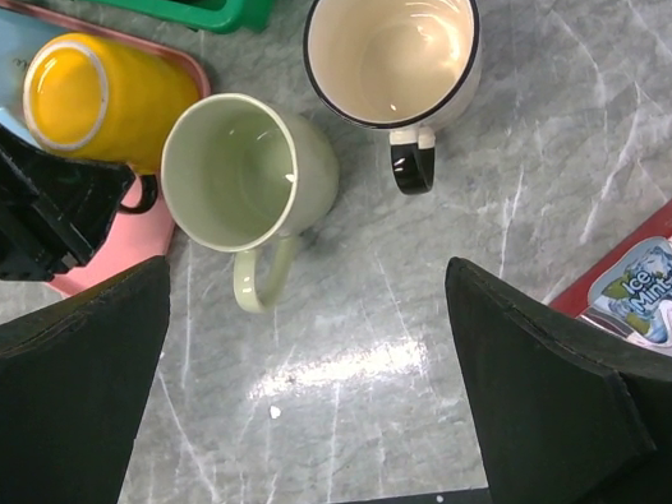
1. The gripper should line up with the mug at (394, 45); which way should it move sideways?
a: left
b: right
b
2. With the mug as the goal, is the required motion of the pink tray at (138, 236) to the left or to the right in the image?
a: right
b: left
a
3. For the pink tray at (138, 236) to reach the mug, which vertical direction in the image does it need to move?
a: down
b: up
b
